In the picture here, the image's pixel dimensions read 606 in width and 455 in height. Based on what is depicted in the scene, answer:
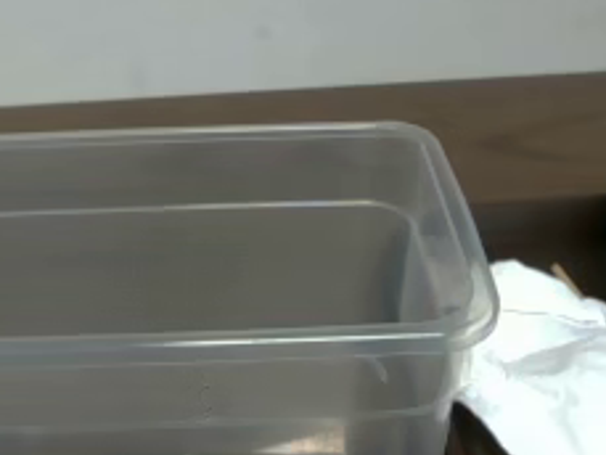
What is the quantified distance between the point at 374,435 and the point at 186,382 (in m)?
0.058

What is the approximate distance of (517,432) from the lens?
29.8cm

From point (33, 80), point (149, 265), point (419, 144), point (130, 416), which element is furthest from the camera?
point (33, 80)

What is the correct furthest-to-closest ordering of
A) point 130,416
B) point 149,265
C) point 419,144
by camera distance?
point 149,265, point 419,144, point 130,416

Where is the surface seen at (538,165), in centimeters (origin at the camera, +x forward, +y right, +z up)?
(51.1, 13.7, 3.6)

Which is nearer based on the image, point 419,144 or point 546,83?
point 419,144

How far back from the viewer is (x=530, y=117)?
56.8 cm

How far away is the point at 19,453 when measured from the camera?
25.3cm

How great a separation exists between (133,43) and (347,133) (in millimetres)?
306

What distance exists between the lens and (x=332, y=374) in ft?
0.781

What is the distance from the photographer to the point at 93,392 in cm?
23.8

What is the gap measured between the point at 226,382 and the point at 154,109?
388 mm

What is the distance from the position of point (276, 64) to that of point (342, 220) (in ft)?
0.919

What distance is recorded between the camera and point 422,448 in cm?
26.0

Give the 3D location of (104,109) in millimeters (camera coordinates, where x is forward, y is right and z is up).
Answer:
(604, -141, 84)

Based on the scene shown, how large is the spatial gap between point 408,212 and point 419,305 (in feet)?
0.139

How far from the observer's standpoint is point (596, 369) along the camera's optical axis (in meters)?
0.308

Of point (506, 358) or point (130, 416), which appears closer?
point (130, 416)

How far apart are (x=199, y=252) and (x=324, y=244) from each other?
0.172 feet

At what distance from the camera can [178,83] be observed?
1.999ft

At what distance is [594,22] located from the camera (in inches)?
24.04

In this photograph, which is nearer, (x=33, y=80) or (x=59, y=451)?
(x=59, y=451)

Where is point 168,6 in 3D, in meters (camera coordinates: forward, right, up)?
(0.580, -0.092, 0.150)
